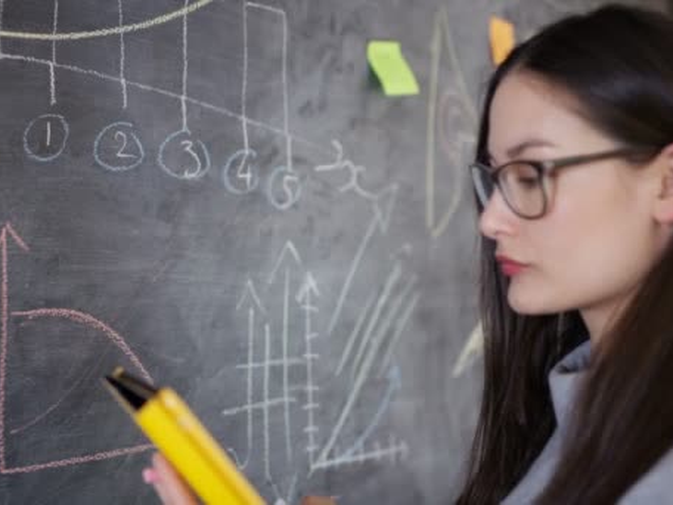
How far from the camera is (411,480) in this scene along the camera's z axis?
1.40 m

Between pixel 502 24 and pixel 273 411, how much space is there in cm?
85

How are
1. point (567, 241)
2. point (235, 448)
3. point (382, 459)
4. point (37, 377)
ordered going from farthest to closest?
point (382, 459), point (235, 448), point (37, 377), point (567, 241)

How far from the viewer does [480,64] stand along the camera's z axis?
4.95 ft

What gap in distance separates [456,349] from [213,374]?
1.77ft

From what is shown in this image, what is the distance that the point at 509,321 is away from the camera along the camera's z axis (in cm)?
100

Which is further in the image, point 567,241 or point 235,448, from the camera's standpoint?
point 235,448

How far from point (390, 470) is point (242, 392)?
14.0 inches

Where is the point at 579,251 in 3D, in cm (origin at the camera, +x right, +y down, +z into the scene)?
(22, 0, 77)

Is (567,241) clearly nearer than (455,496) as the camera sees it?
Yes

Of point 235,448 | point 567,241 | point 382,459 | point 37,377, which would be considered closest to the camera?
point 567,241

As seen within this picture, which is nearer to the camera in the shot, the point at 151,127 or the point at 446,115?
the point at 151,127

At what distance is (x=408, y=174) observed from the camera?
138 cm

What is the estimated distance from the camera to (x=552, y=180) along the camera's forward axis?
0.76 meters

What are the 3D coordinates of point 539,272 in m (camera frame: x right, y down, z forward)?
(0.19, 0.02, 0.80)

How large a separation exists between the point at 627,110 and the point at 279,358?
61cm

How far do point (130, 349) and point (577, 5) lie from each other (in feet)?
4.02

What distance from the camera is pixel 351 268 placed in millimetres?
1285

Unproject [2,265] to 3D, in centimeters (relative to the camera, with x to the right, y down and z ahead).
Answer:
(-35, 1, 89)

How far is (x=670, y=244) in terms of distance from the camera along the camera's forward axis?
0.75m

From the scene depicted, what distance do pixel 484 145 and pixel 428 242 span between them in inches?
19.3

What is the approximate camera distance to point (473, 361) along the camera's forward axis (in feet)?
5.01

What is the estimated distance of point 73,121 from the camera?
939 millimetres
